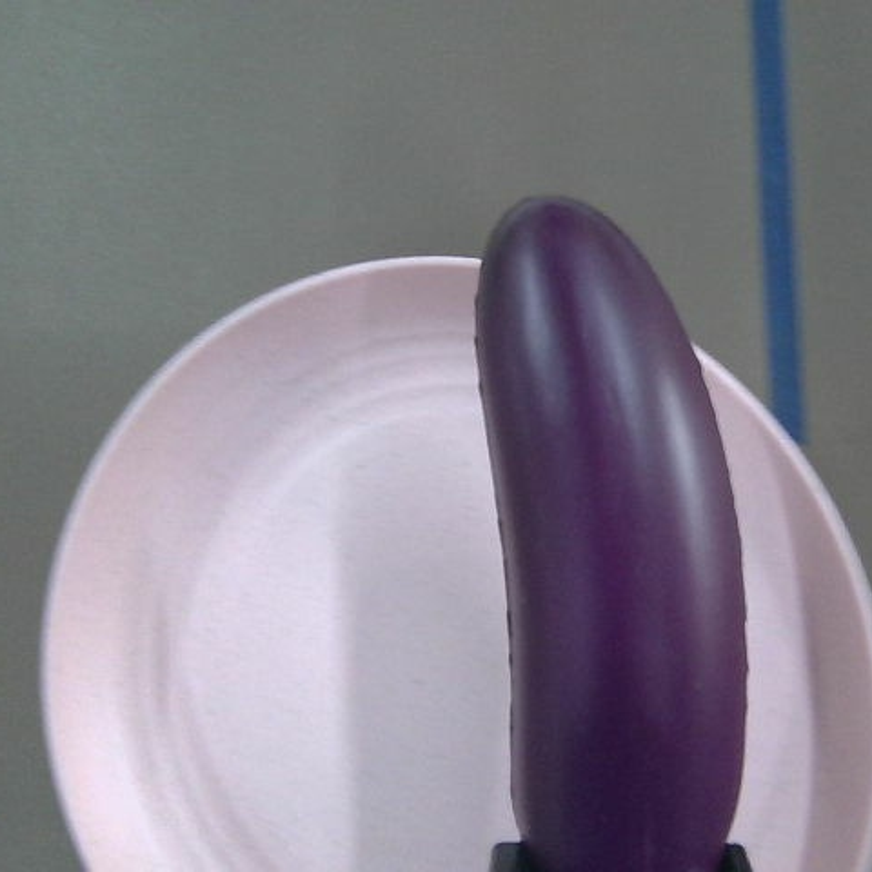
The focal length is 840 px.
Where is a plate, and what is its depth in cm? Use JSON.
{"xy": [253, 602], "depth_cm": 25.4}
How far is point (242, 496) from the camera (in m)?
0.254
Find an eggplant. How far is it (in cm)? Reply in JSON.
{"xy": [605, 547], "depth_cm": 13.2}
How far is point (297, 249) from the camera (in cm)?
26.8
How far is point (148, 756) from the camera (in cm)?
24.6
